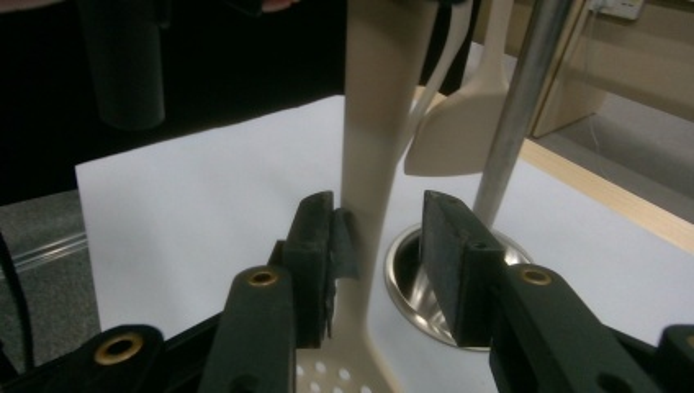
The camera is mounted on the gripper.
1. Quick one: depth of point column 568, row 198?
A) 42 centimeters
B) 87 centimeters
A
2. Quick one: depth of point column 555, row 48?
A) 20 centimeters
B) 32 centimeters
A
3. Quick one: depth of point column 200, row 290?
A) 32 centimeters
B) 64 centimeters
A
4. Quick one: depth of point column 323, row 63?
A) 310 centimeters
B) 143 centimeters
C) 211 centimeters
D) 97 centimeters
D
